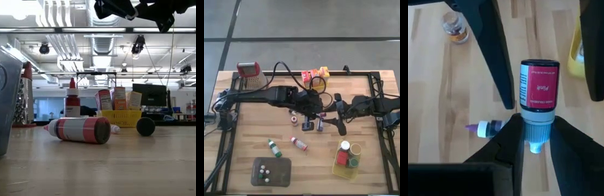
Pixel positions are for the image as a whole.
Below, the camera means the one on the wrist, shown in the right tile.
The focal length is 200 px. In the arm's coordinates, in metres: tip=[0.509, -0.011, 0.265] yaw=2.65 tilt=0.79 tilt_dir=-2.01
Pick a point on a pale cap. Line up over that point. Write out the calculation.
Pale cap: at (536, 130)
Where the gripper would land: (536, 122)
Error right in the picture ≈ -0.001 m
Error up in the picture ≈ -0.007 m
Picture right, in the arm's axes = (cos(yaw), sin(yaw)) = (cos(2.65), sin(2.65)) = (-0.882, 0.472)
Picture up, in the arm's axes = (-sin(yaw), cos(yaw)) = (-0.472, -0.882)
Move = error right × picture right + error up × picture up = -0.001 × (-0.882, 0.472) + (-0.007) × (-0.472, -0.882) = (0.004, 0.006) m
Goal = tip + move = (0.509, -0.011) + (0.004, 0.006) = (0.513, -0.005) m
Length of the move = √(0.004² + 0.006²) = 0.007 m
Lined up already (within 0.02 m)? 0.007 < 0.02, so yes
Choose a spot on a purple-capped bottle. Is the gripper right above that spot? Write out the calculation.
Purple-capped bottle: at (483, 127)
Where the gripper would land: (536, 122)
Error right in the picture ≈ -0.077 m
Error up in the picture ≈ 0.051 m, ignoring height (the point only appears below the landing spot because of the viewpoint)
Picture right, in the arm's axes = (cos(yaw), sin(yaw)) = (cos(2.65), sin(2.65)) = (-0.882, 0.472)
Picture up, in the arm's axes = (-sin(yaw), cos(yaw)) = (-0.472, -0.882)
Move = error right × picture right + error up × picture up = -0.077 × (-0.882, 0.472) + 0.051 × (-0.472, -0.882) = (0.044, -0.081) m
Goal = tip + move = (0.509, -0.011) + (0.044, -0.081) = (0.553, -0.092) m
Length of the move = √(0.044² + (-0.081)²) = 0.092 m
Lined up (within 0.02 m)? 0.092 ≥ 0.02, so no
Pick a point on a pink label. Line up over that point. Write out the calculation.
Pink label: at (539, 87)
Where the gripper would land: (536, 122)
Error right in the picture ≈ 0.001 m
Error up in the picture ≈ 0.009 m
Picture right, in the arm's axes = (cos(yaw), sin(yaw)) = (cos(2.65), sin(2.65)) = (-0.882, 0.472)
Picture up, in the arm's axes = (-sin(yaw), cos(yaw)) = (-0.472, -0.882)
Move = error right × picture right + error up × picture up = 0.001 × (-0.882, 0.472) + 0.009 × (-0.472, -0.882) = (-0.005, -0.007) m
Goal = tip + move = (0.509, -0.011) + (-0.005, -0.007) = (0.504, -0.018) m
Length of the move = √((-0.005)² + (-0.007)²) = 0.009 m
Lined up already (within 0.02 m)? 0.009 < 0.02, so yes
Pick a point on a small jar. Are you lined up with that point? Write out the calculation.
Small jar: at (453, 26)
Where the gripper would land: (536, 122)
Error right in the picture ≈ -0.143 m
Error up in the picture ≈ 0.234 m
Picture right, in the arm's axes = (cos(yaw), sin(yaw)) = (cos(2.65), sin(2.65)) = (-0.882, 0.472)
Picture up, in the arm's axes = (-sin(yaw), cos(yaw)) = (-0.472, -0.882)
Move = error right × picture right + error up × picture up = -0.143 × (-0.882, 0.472) + 0.234 × (-0.472, -0.882) = (0.016, -0.274) m
Goal = tip + move = (0.509, -0.011) + (0.016, -0.274) = (0.525, -0.285) m
Length of the move = √(0.016² + (-0.274)²) = 0.274 m
Lined up (within 0.02 m)? 0.274 ≥ 0.02, so no
